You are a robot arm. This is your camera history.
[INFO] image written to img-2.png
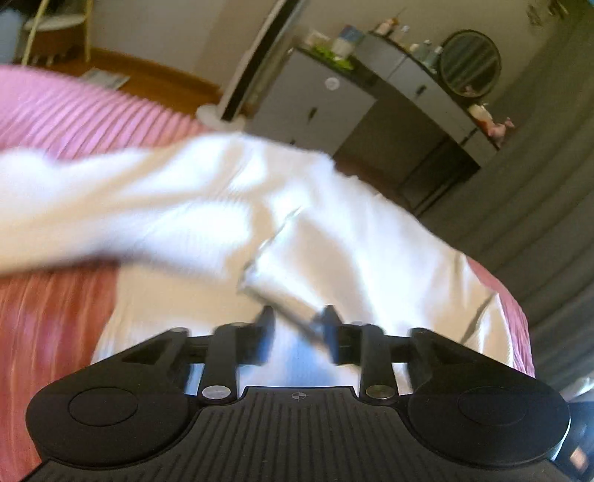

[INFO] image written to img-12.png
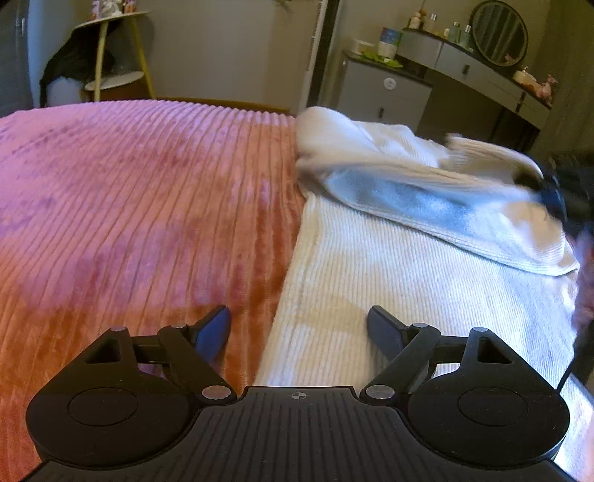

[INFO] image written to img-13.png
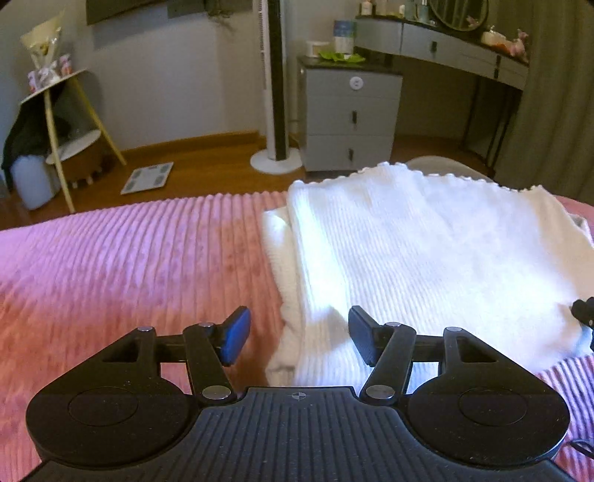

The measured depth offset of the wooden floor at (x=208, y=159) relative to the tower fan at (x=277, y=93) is 32.0 cm.
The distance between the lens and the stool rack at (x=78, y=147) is 109.5 cm.
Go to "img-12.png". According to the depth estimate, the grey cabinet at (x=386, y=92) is 102.4 cm from the camera.
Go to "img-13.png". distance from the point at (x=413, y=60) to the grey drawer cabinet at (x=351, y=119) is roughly 64.6 cm
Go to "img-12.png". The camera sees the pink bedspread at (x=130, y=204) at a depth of 17.5 cm.
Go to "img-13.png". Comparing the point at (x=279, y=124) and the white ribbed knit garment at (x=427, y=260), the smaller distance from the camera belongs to the white ribbed knit garment at (x=427, y=260).
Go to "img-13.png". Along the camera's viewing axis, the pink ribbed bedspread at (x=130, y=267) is 22.3 cm out.
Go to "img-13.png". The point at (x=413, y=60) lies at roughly 116.6 cm from the camera.
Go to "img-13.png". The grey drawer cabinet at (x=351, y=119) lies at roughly 103.8 cm from the camera.
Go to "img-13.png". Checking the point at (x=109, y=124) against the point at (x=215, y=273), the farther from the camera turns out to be the point at (x=109, y=124).
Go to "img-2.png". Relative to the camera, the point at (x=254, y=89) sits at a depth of 116.2 cm.
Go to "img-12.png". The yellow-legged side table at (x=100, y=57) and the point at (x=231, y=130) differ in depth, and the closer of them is the point at (x=231, y=130).
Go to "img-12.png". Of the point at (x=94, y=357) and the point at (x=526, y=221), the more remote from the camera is the point at (x=526, y=221).
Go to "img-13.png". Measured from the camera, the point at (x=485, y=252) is 22.3 cm away.
